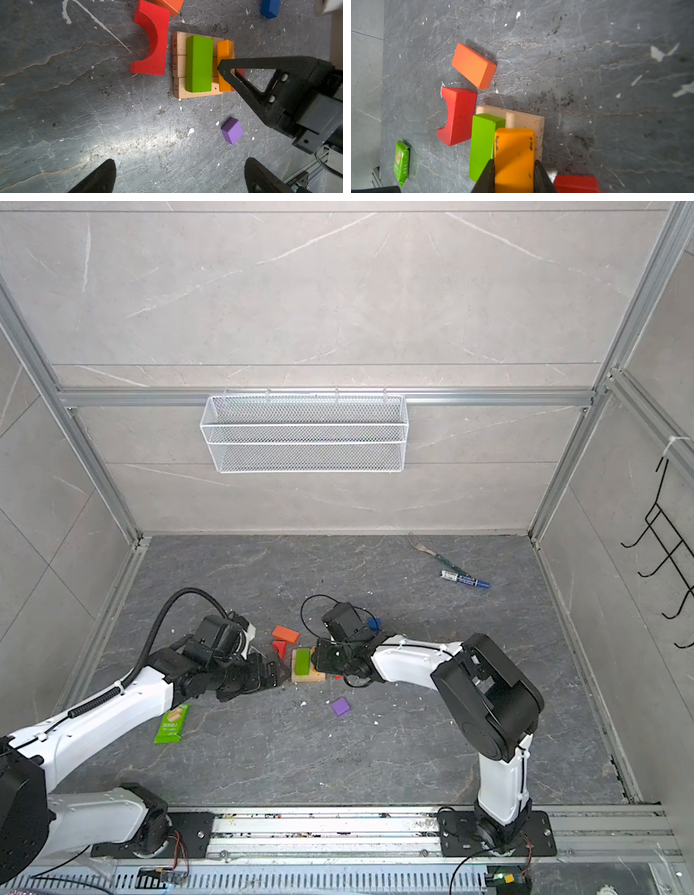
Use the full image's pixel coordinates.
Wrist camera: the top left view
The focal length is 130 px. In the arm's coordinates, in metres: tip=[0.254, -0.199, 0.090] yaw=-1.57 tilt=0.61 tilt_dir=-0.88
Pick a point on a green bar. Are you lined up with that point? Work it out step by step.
Green bar: pixel (198, 63)
Where the gripper would land if lowered vertically: (148, 130)
Offset right in the picture ≈ 0.052 m
Offset up in the picture ≈ 0.075 m
Picture right, in the arm's axes = (cos(yaw), sin(yaw)) = (cos(-1.57), sin(-1.57)) = (0.001, -1.000)
Picture up, in the arm's axes = (-sin(yaw), cos(yaw)) = (1.000, 0.001)
Move = offset right × picture right + offset up × picture up = 0.052 × (0.001, -1.000) + 0.075 × (1.000, 0.001) = (0.075, -0.052) m
Goal = tip + move = (0.254, -0.199) + (0.075, -0.052) = (0.329, -0.251) m
Distance to move = √(0.075² + (-0.052)²) = 0.091 m
Lined up (within 0.02 m)? 0.091 ≥ 0.02, so no
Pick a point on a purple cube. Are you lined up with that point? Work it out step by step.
Purple cube: pixel (231, 130)
Where the gripper would land if lowered vertically: (148, 130)
Offset right in the picture ≈ 0.132 m
Offset up in the picture ≈ -0.019 m
Picture right, in the arm's axes = (cos(yaw), sin(yaw)) = (cos(-1.57), sin(-1.57)) = (0.001, -1.000)
Picture up, in the arm's axes = (-sin(yaw), cos(yaw)) = (1.000, 0.001)
Move = offset right × picture right + offset up × picture up = 0.132 × (0.001, -1.000) + (-0.019) × (1.000, 0.001) = (-0.019, -0.132) m
Goal = tip + move = (0.254, -0.199) + (-0.019, -0.132) = (0.235, -0.331) m
Distance to move = √((-0.019)² + (-0.132)²) = 0.133 m
Lined up (within 0.02 m)? 0.133 ≥ 0.02, so no
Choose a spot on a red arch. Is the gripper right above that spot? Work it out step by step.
Red arch: pixel (153, 40)
Where the gripper would land if lowered vertically: (148, 130)
Offset right in the picture ≈ 0.002 m
Offset up in the picture ≈ 0.095 m
Picture right, in the arm's axes = (cos(yaw), sin(yaw)) = (cos(-1.57), sin(-1.57)) = (0.001, -1.000)
Picture up, in the arm's axes = (-sin(yaw), cos(yaw)) = (1.000, 0.001)
Move = offset right × picture right + offset up × picture up = 0.002 × (0.001, -1.000) + 0.095 × (1.000, 0.001) = (0.095, -0.002) m
Goal = tip + move = (0.254, -0.199) + (0.095, -0.002) = (0.349, -0.201) m
Distance to move = √(0.095² + (-0.002)²) = 0.095 m
Lined up (within 0.02 m)? 0.095 ≥ 0.02, so no
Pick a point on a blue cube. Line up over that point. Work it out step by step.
Blue cube: pixel (270, 5)
Where the gripper would land if lowered vertically: (148, 130)
Offset right in the picture ≈ 0.208 m
Offset up in the picture ≈ 0.176 m
Picture right, in the arm's axes = (cos(yaw), sin(yaw)) = (cos(-1.57), sin(-1.57)) = (0.001, -1.000)
Picture up, in the arm's axes = (-sin(yaw), cos(yaw)) = (1.000, 0.001)
Move = offset right × picture right + offset up × picture up = 0.208 × (0.001, -1.000) + 0.176 × (1.000, 0.001) = (0.176, -0.208) m
Goal = tip + move = (0.254, -0.199) + (0.176, -0.208) = (0.430, -0.407) m
Distance to move = √(0.176² + (-0.208)²) = 0.272 m
Lined up before the move (within 0.02 m)? 0.272 ≥ 0.02, so no
